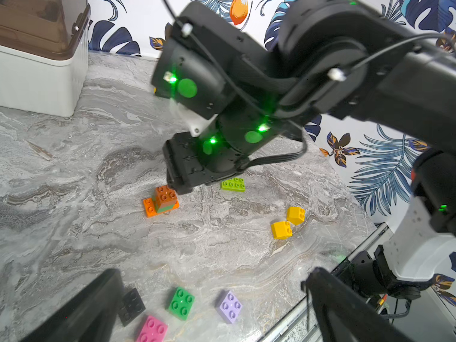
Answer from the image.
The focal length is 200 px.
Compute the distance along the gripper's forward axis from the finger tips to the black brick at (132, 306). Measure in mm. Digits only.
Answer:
106
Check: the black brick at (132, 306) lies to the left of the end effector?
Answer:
Yes.
